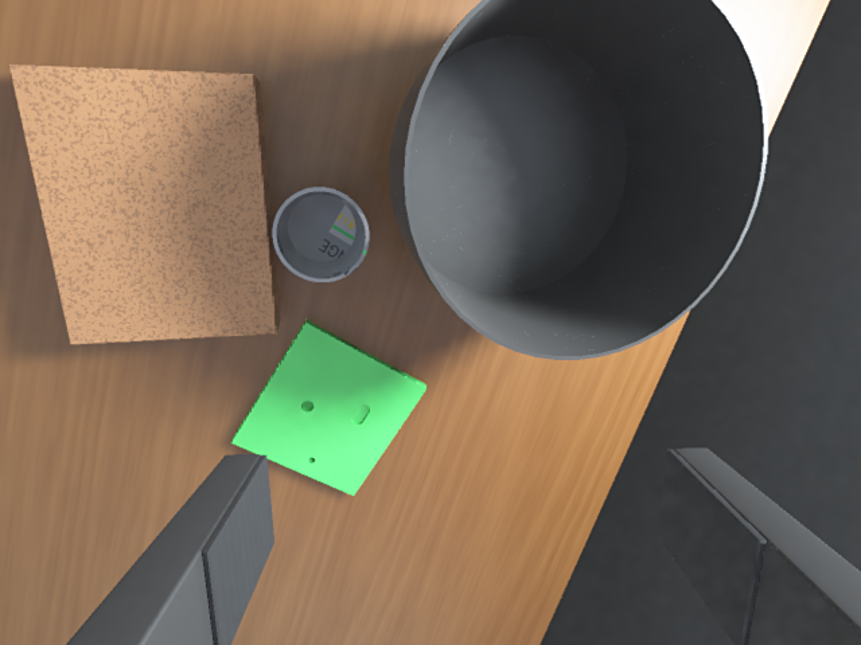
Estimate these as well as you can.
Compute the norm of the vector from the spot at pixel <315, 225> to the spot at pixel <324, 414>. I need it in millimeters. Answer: 148 mm
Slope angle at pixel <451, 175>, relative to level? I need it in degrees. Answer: 0°
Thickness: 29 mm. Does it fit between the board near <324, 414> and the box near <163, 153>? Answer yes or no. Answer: no
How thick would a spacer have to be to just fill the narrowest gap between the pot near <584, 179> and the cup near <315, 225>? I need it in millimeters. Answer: 18 mm
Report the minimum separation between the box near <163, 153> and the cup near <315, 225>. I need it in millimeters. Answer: 5 mm
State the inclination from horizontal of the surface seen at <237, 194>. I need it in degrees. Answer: 0°
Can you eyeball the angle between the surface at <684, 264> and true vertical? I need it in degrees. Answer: 1°
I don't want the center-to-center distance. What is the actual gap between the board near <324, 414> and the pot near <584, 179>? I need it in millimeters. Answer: 80 mm
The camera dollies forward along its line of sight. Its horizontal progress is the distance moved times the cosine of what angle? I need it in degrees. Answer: 69°
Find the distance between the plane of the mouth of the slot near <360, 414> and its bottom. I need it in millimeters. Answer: 4 mm
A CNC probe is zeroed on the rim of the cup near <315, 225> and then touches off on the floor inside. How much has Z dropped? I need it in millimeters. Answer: 40 mm
